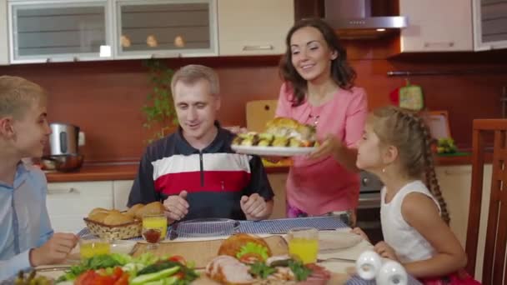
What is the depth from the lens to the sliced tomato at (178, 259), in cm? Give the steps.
Opposite edges: (168, 258), (186, 264)
Physical size parallel to the image plane ≈ 3.6 cm
Apparent size = √((186 - 168)² + (264 - 258)²) = 19 px
Focal length ≈ 560 px
Distance from the camera = focal length × physical size / apparent size = 560 × 3.6 / 19 = 106.1 cm
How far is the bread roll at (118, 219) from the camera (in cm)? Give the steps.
Opposite edges: (103, 220), (133, 219)
Physical size parallel to the image plane ≈ 8.0 cm
Apparent size = √((133 - 103)² + (220 - 219)²) = 30 px
Distance from the camera = focal length × physical size / apparent size = 560 × 8.0 / 30 = 149.3 cm
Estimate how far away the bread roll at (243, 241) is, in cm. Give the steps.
Opposite edges: (218, 251), (270, 250)
Physical size parallel to the image plane ≈ 11.0 cm
Apparent size = √((270 - 218)² + (251 - 250)²) = 52 px
Distance from the camera = focal length × physical size / apparent size = 560 × 11.0 / 52 = 118.5 cm
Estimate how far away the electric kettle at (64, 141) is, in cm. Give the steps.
Opposite edges: (63, 123), (63, 155)
Physical size parallel to the image plane ≈ 17.4 cm
Apparent size = 155 - 123 = 32 px
Distance from the camera = focal length × physical size / apparent size = 560 × 17.4 / 32 = 304.5 cm
